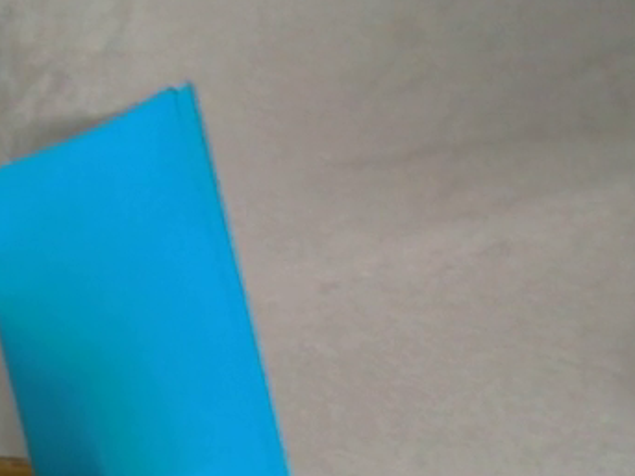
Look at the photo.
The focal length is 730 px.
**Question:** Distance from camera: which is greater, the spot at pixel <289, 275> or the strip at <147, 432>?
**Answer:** The strip at <147, 432>

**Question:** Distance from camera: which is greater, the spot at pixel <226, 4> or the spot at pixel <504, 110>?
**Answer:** The spot at pixel <226, 4>

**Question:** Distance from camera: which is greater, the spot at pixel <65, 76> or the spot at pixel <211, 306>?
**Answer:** The spot at pixel <65, 76>

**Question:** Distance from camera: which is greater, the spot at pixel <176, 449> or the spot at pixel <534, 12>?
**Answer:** The spot at pixel <176, 449>

